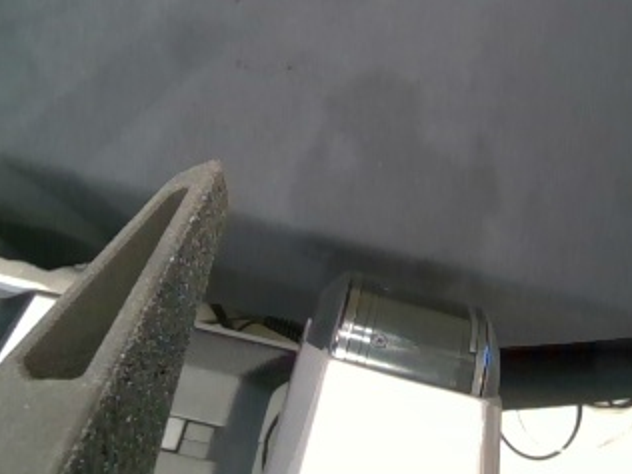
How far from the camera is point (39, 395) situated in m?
0.08

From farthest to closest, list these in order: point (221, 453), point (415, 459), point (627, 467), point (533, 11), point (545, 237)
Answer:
point (627, 467) → point (533, 11) → point (545, 237) → point (221, 453) → point (415, 459)

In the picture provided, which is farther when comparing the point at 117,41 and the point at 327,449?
the point at 117,41

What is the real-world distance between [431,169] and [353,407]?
0.21 metres

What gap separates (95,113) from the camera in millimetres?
419

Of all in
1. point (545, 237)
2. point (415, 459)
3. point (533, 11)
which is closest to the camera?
point (415, 459)

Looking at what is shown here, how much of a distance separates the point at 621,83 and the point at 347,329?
0.998 feet

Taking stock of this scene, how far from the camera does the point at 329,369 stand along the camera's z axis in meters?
0.26

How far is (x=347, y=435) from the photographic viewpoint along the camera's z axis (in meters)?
0.25

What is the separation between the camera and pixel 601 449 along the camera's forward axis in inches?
44.52

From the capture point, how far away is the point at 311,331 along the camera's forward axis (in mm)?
283

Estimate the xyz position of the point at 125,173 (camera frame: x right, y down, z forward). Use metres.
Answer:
(-0.113, -0.039, 0.413)

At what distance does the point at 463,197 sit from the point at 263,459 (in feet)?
0.66

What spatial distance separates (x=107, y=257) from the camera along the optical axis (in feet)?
0.33

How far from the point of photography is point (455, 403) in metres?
0.25

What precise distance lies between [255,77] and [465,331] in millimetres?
240

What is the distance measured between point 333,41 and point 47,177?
0.20m

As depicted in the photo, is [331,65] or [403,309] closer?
[403,309]

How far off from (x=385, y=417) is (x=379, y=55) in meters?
0.27

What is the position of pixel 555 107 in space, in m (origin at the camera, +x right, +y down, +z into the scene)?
(0.167, -0.091, 0.432)

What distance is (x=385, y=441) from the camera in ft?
0.81

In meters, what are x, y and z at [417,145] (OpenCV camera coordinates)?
(0.068, -0.061, 0.423)

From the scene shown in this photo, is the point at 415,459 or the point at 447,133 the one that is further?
the point at 447,133
